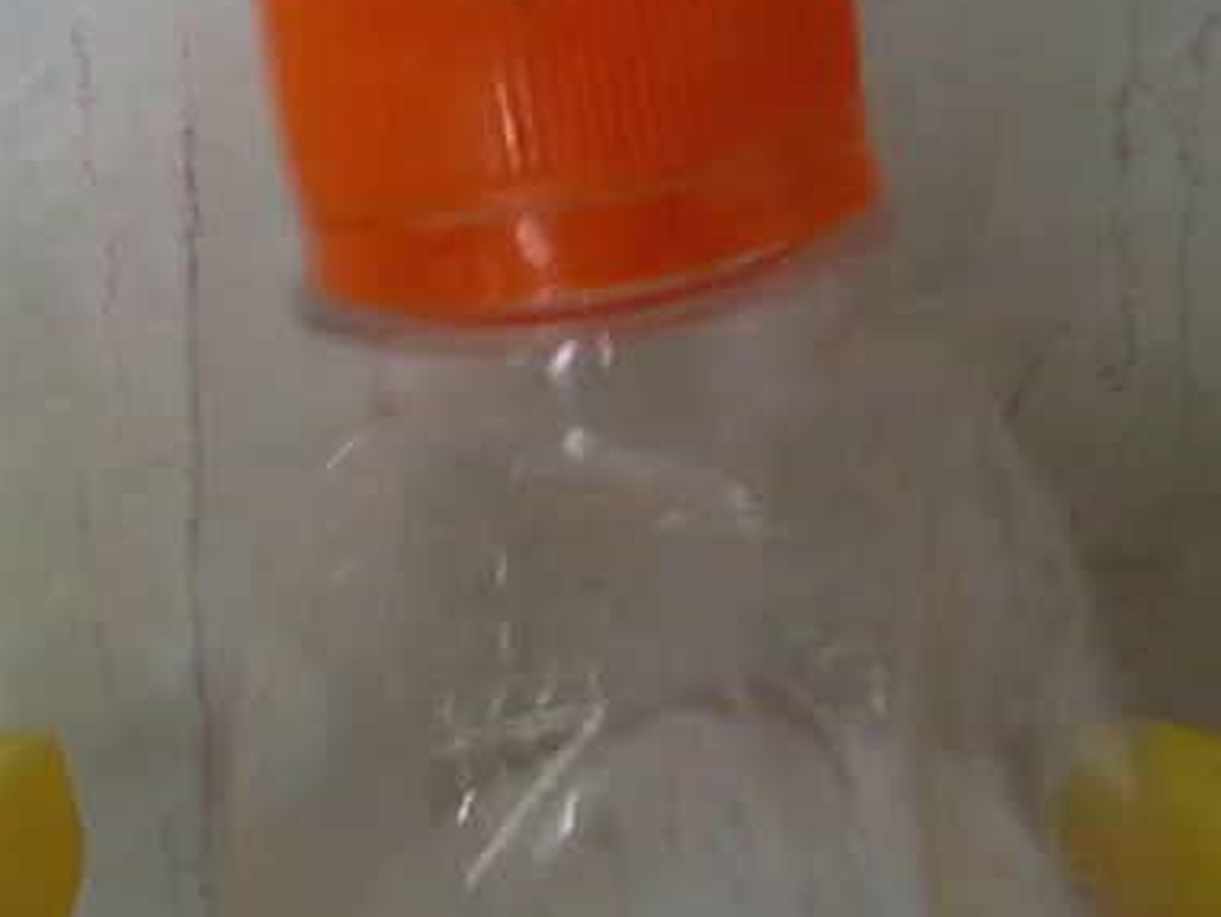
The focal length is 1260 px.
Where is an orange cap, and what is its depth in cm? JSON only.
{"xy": [565, 94], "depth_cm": 7.2}
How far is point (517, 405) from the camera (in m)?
0.09
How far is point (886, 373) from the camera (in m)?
0.10
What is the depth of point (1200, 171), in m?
0.10
